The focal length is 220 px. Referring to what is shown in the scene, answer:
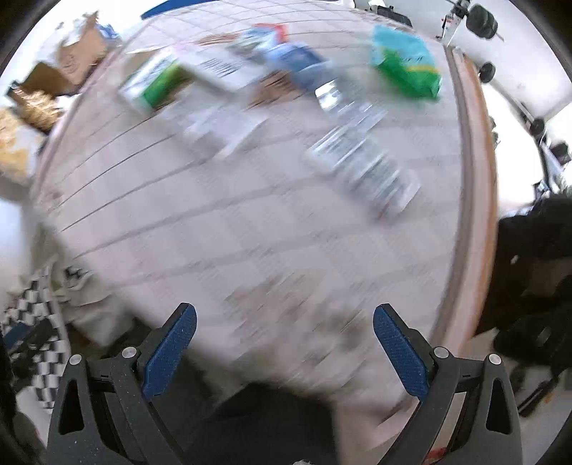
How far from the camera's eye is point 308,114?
0.220 m

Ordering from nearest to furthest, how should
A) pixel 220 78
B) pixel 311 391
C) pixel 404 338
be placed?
pixel 404 338 → pixel 311 391 → pixel 220 78

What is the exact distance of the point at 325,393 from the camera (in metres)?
0.190

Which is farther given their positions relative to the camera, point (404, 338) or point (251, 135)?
point (251, 135)

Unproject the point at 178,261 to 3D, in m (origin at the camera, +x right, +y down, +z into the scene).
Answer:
(-0.112, 0.019, 0.212)

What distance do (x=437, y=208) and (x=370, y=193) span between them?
85 millimetres

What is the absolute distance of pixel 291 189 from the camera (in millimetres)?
212

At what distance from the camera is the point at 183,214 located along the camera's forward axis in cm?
21.7

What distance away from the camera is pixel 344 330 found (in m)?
0.196

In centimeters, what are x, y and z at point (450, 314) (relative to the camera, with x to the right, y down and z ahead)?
(18.8, 8.2, 18.8)

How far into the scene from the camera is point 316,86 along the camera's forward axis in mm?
224

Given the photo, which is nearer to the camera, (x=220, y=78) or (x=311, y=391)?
(x=311, y=391)

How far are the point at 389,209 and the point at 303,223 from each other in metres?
0.090

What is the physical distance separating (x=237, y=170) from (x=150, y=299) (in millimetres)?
174

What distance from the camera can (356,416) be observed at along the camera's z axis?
196mm

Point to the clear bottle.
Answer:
[360, 161]

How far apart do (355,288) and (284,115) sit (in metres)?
0.201

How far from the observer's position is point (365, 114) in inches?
8.51
